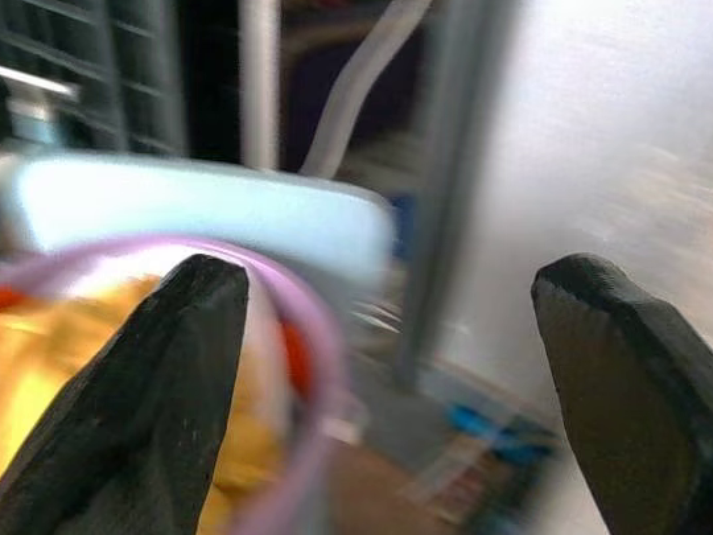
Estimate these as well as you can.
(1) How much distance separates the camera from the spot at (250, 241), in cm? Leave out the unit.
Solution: 52.8
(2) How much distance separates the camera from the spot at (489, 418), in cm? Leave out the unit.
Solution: 105.5
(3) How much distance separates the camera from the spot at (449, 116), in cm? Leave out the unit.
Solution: 82.8
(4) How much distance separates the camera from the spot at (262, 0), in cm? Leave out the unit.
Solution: 111.3
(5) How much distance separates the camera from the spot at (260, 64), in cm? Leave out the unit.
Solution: 119.3
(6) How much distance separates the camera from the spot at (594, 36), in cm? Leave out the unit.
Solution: 70.7
